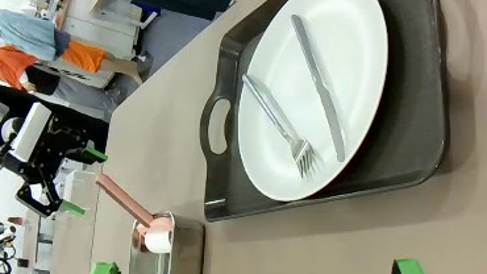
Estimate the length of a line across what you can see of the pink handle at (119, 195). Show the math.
Physical size ≈ 10.9 cm
Edges: (97, 176), (151, 223)
Size in the image = √((151 − 97)² + (223 − 176)²) = 72 px
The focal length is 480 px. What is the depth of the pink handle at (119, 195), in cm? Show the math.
Depth = focal length × physical size / size in the image = 480 × 10.9 / 72 = 72.7 cm
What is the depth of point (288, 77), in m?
0.56
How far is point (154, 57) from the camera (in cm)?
439.9
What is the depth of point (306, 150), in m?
0.50
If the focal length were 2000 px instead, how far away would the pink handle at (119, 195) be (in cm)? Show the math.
Depth = focal length × physical size / size in the image = 2000 × 10.9 / 72 = 302.8 cm
